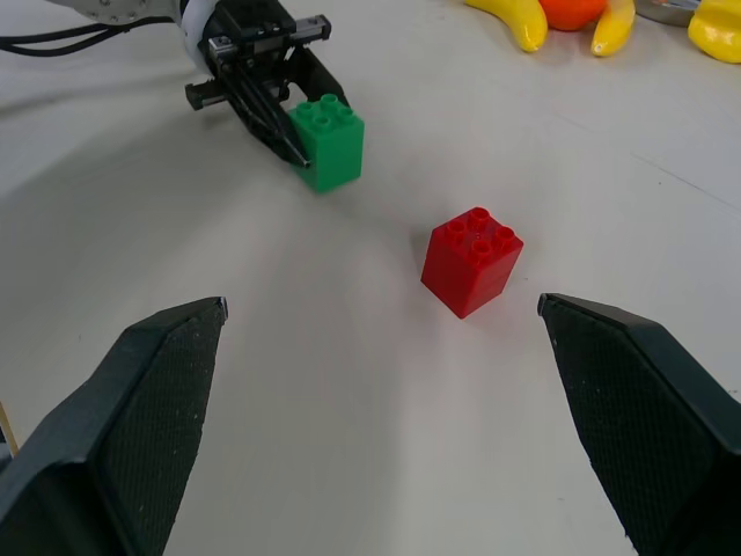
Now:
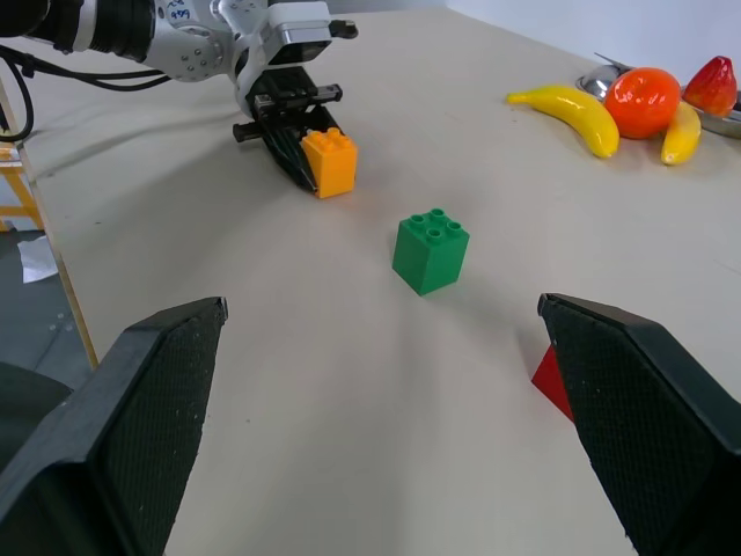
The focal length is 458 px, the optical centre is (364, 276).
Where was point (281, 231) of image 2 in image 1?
[178, 148]
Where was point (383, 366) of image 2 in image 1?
[276, 276]
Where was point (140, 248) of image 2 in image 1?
[19, 175]
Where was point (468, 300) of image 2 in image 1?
[371, 205]
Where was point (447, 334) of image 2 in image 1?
[346, 239]
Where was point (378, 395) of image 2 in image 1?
[268, 304]
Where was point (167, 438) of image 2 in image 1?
on the gripper
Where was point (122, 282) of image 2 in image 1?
out of view
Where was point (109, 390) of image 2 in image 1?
on the gripper
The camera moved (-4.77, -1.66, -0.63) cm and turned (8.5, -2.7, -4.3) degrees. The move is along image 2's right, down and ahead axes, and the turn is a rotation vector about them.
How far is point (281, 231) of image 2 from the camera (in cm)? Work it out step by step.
In image 1: (178, 148)
Lens distortion: small
Corrected for the turn = (178, 148) rotated by (-8.5, 2.7, 4.3) degrees = (215, 208)
Disparity in x = 215 - 281 = -66 px
Pixels from centre = 215 - 364 = -149 px
Depth = (focal length * move right - pixels from centre * move ahead) / disparity = (458 * (-4.77) - (-149) * (-0.63)) / (-66) = (-2184.66 - 93.87) / (-66) = -2278.53 / (-66) = 34.5 cm
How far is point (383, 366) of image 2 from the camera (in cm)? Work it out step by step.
In image 1: (276, 276)
Lens distortion: small
Corrected for the turn = (276, 276) rotated by (-8.5, 2.7, 4.3) degrees = (295, 338)
Disparity in x = 295 - 383 = -88 px
Pixels from centre = 295 - 364 = -69 px
Depth = (focal length * move right - pixels from centre * move ahead) / disparity = (458 * (-4.77) - (-69) * (-0.63)) / (-88) = (-2184.66 - 43.47) / (-88) = -2228.13 / (-88) = 25.3 cm
